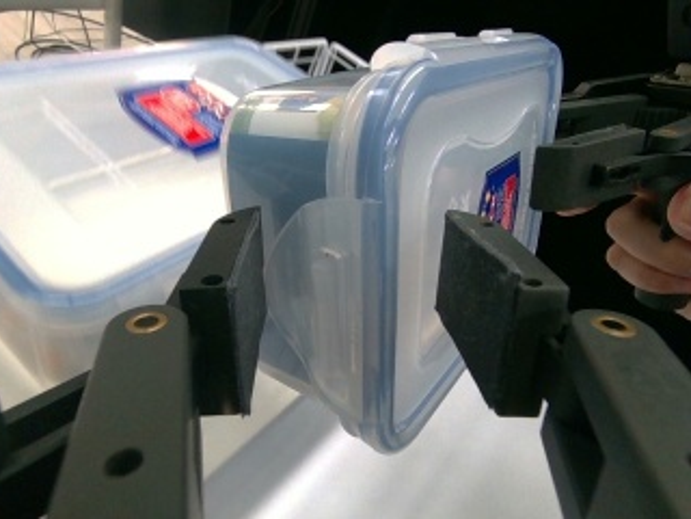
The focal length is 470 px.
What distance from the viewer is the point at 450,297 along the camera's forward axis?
10.5 centimetres

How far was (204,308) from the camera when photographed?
0.257 feet

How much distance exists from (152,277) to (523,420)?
481 millimetres

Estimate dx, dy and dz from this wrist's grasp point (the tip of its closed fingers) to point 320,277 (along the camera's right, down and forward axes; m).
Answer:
(-0.010, 0.003, 0.004)

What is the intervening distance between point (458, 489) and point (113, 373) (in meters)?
0.437

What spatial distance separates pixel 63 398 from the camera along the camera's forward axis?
0.068 meters

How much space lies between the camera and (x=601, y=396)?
0.062m

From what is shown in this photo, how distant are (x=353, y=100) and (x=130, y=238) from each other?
8.6 centimetres

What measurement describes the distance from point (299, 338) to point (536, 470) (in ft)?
1.448

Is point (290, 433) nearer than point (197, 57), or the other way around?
point (197, 57)

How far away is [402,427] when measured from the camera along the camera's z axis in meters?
0.136

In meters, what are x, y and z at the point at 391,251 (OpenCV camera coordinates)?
(0.010, -0.002, 0.105)

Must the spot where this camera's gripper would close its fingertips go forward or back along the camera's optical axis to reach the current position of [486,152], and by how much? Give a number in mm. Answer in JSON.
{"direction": "forward", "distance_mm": 38}

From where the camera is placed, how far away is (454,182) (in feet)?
0.436

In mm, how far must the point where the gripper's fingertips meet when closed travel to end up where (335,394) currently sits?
40

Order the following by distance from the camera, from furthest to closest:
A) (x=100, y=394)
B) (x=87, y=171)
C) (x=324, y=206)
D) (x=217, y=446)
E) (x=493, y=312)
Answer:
(x=217, y=446) > (x=87, y=171) > (x=324, y=206) > (x=493, y=312) > (x=100, y=394)

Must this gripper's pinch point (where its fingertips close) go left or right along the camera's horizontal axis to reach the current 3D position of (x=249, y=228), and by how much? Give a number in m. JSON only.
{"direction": "left", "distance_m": 0.025}

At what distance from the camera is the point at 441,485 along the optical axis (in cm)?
42.6

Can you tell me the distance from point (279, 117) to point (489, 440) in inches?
17.90

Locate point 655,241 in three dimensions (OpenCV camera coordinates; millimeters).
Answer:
(138, -8, 214)

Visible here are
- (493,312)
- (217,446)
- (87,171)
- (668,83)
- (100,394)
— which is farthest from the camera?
(217,446)

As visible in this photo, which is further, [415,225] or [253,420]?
[253,420]

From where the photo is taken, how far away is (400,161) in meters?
0.101

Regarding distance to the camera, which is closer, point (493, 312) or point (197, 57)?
point (493, 312)

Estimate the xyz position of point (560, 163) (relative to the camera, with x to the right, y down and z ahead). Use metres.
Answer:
(0.070, -0.032, 0.157)

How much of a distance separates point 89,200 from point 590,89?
220mm

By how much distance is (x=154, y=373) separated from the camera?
0.201ft
